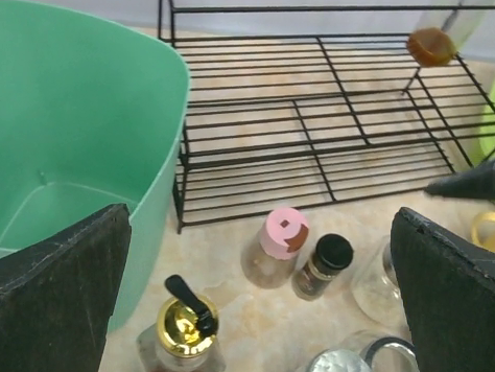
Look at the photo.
**Question:** How far across, left or right, is the small jar at [272, 251] from the jaws, in millimeters? Use signs: + is right.
**Answer:** 17

**Question:** Along the gripper's forward direction, how far do the fingertips have left to the small jar at [272, 251], in millimeters?
**Answer:** 154

